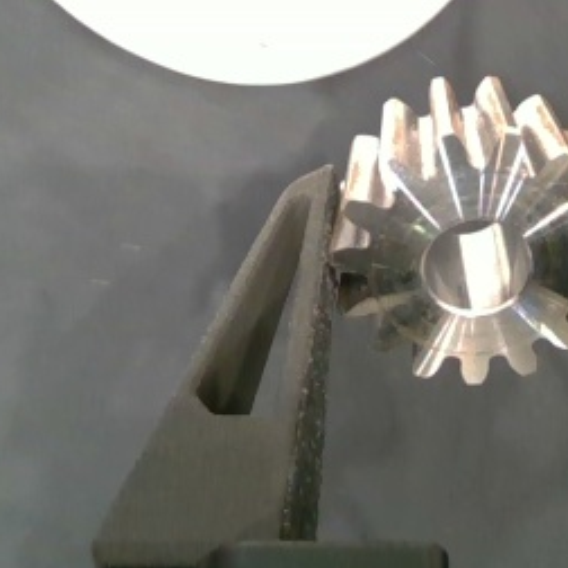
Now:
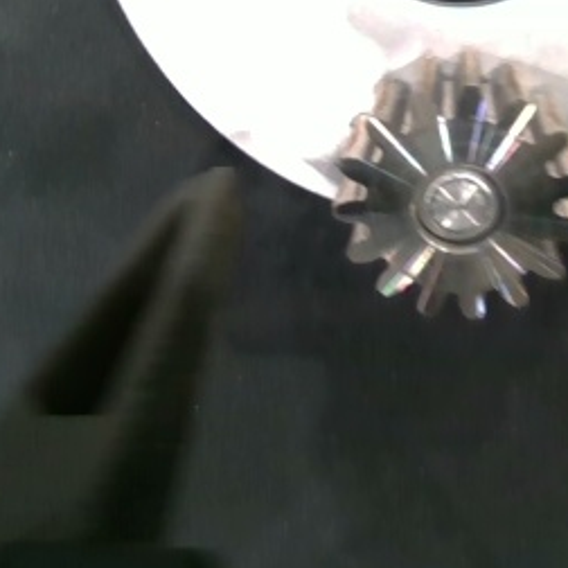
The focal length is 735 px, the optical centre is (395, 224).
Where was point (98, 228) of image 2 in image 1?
[3, 126]
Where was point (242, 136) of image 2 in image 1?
[101, 22]
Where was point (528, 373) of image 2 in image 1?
hidden
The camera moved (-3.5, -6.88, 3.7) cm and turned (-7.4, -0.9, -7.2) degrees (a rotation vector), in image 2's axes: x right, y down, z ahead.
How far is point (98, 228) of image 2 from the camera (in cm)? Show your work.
Match in image 1: (3, 126)
Lens distortion: small
Without the rotation = (3, 126) rotated by (7.4, 0.9, 7.2) degrees = (28, -21)
Disparity in y = -21 - 228 = -249 px
Pixels from centre = -21 - 224 = -245 px
Depth = (focal length × move down - pixels from centre × move ahead) / disparity = (735 × (-6.88) - (-245) × 3.7) / (-249) = (-5056.8 - (-906.5)) / (-249) = -4150.3 / (-249) = 16.7 cm
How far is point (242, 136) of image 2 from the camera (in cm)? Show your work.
Match in image 1: (101, 22)
Lens distortion: small
Without the rotation = (101, 22) rotated by (7.4, 0.9, 7.2) degrees = (135, -120)
Disparity in y = -120 - 136 = -256 px
Pixels from centre = -120 - 224 = -344 px
Depth = (focal length × move down - pixels from centre × move ahead) / disparity = (735 × (-6.88) - (-344) × 3.7) / (-256) = (-5056.8 - (-1272.8)) / (-256) = -3784 / (-256) = 14.8 cm
